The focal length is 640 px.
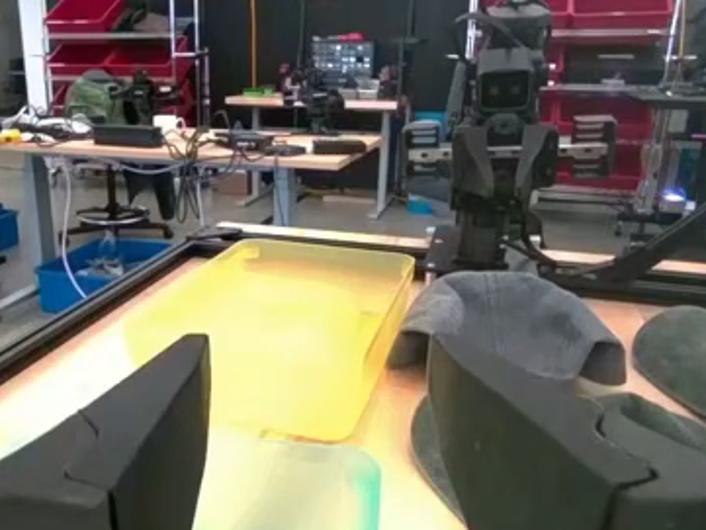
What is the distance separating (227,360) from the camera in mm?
472

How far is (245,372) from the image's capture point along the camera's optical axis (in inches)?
18.54

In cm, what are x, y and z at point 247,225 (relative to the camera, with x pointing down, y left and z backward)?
(-6.0, 16.3, -95.2)

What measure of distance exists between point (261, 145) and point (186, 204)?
185.8 cm

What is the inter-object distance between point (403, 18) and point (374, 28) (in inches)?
8.88

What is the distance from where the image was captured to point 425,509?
0.390 meters

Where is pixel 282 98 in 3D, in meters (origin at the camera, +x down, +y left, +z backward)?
(-1.275, 0.551, -4.814)

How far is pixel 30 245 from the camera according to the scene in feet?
11.430

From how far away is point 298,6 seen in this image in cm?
483.0

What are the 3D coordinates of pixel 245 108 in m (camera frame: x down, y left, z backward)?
(-1.240, 0.862, -4.937)

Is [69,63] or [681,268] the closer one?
[681,268]

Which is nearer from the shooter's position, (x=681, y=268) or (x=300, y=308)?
(x=300, y=308)

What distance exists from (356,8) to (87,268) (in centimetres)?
290.1

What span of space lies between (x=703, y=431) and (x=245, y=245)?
48.1cm

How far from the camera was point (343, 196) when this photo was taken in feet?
17.018

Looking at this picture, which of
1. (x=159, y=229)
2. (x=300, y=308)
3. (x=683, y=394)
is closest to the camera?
(x=683, y=394)

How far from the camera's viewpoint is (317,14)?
484.4 cm

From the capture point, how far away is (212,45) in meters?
4.940

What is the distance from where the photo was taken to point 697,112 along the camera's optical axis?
4789mm

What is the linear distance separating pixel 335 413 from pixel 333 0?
15.904ft

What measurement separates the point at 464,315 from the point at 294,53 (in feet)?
15.417

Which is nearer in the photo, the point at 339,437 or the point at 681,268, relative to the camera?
the point at 339,437

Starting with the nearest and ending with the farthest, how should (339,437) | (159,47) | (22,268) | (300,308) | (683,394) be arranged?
(339,437), (683,394), (300,308), (22,268), (159,47)
